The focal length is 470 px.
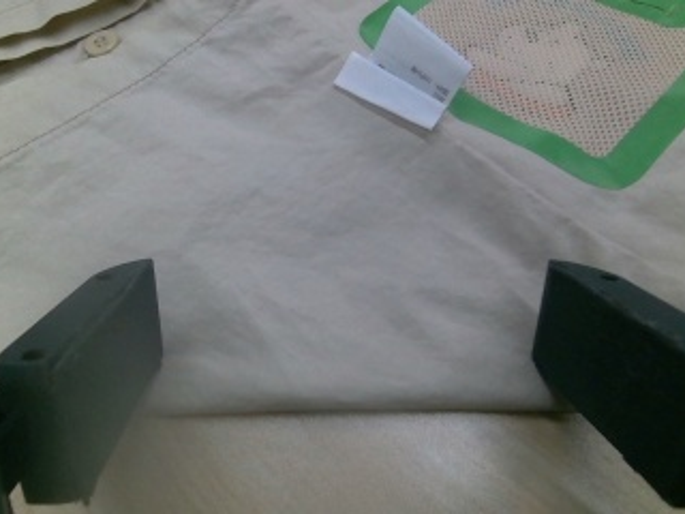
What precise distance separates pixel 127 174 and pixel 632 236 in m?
0.125

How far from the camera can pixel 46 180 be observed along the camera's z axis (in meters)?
0.114

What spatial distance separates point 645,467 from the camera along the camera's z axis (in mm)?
69

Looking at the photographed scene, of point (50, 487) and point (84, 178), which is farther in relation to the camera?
point (84, 178)

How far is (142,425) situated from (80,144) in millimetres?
77

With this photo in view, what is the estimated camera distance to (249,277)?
0.105 meters

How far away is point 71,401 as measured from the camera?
0.054m

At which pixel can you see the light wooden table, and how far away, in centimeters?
(335, 459), 8.8 centimeters

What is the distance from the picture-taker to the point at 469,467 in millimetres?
89

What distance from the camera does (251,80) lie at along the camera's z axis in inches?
5.29

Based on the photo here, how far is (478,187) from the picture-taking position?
121mm

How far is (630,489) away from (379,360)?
0.050 m

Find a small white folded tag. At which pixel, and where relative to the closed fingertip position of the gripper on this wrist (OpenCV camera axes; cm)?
(403, 67), offset (1.6, -5.7, 1.2)

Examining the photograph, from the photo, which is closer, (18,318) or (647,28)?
(18,318)

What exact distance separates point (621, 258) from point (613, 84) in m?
0.059

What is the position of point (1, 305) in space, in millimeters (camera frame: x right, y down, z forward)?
(-74, 11, 95)

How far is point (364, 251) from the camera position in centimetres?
11.0

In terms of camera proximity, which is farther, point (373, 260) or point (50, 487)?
point (373, 260)

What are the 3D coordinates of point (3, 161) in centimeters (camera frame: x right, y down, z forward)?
(-9.0, -2.5, 11.6)
